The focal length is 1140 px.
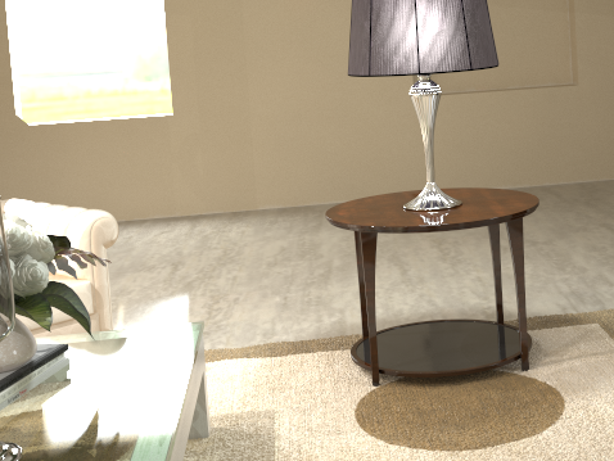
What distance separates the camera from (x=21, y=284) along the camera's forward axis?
2.67 meters

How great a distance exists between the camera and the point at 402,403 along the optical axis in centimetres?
329

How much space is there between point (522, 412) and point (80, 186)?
4309mm

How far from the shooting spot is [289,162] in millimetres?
6913

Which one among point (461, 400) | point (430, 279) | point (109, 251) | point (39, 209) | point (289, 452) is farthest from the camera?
point (109, 251)

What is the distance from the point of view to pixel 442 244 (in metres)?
5.48

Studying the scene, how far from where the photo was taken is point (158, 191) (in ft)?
22.7

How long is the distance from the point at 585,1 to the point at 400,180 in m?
1.59

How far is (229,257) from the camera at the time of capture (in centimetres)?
562

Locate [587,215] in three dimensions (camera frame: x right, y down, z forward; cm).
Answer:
(147, -7, 590)

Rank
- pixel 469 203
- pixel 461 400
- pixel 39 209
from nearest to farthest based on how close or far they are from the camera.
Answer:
pixel 461 400 → pixel 469 203 → pixel 39 209

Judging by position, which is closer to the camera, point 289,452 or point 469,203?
point 289,452

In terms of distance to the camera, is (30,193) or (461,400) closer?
(461,400)

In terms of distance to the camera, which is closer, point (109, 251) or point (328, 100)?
point (109, 251)

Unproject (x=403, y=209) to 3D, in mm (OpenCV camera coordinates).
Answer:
(302, -63, 3551)

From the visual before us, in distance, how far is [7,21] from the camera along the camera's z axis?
6731 mm

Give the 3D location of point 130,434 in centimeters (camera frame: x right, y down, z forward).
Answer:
(-97, 113, 673)

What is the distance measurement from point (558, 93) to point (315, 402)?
4.03m

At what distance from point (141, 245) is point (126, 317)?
1.51m

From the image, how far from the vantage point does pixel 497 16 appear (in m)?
6.92

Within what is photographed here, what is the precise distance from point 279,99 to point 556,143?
1730 millimetres

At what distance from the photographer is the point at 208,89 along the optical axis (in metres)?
6.82

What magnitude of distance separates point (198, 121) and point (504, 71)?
190 cm
